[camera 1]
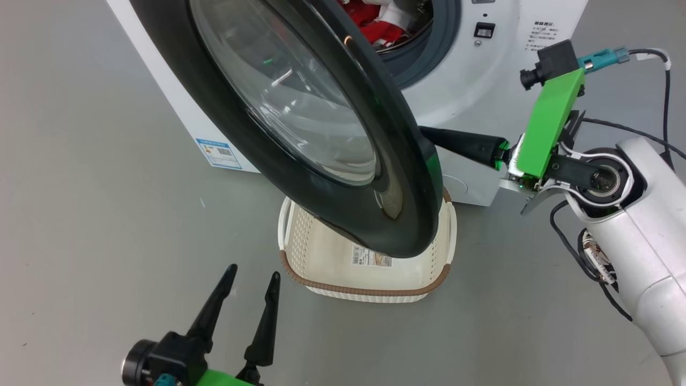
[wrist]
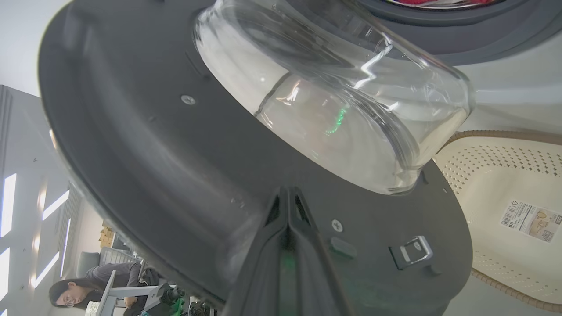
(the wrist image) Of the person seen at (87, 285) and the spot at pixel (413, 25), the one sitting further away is the person seen at (87, 285).
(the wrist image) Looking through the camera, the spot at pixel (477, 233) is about 0.46m away.
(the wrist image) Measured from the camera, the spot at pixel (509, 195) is 0.43m away.
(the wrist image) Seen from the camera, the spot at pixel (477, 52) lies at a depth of 0.27m.
